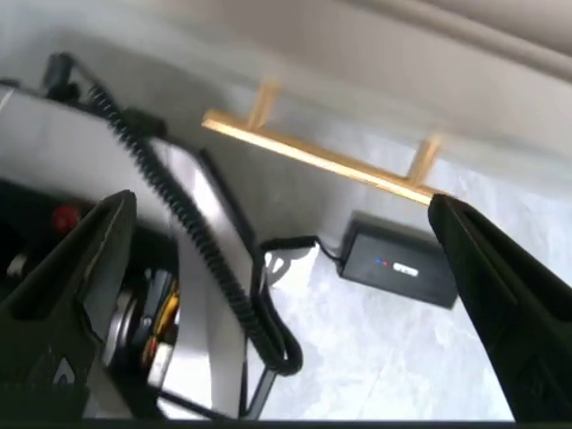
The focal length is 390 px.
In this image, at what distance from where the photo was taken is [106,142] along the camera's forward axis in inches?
15.89

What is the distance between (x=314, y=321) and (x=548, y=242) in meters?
0.438

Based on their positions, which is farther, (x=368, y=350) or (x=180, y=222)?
(x=368, y=350)

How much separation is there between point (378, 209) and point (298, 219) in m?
0.142

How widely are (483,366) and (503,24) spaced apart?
69.3cm

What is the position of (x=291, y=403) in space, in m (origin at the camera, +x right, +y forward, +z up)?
(0.009, 0.810, -0.393)

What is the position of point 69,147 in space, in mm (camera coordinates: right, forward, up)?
(-237, 407, 74)

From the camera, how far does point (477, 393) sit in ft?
2.590

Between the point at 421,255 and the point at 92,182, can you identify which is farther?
the point at 421,255

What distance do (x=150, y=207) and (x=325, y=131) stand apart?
1.145 feet

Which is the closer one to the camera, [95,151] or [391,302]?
[95,151]

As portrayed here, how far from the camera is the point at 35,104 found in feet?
1.287

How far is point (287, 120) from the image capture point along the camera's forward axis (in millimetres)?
663

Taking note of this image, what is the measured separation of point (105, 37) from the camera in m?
0.613

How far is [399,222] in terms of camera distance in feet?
2.321

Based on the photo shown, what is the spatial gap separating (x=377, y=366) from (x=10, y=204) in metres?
0.680

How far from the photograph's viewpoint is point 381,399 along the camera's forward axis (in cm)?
79.9

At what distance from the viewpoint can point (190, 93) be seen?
645 mm

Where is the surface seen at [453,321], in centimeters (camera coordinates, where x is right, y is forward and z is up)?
(30.8, 74.5, -19.8)

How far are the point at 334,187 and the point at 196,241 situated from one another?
13.27 inches

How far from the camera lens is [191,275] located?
44.2 cm
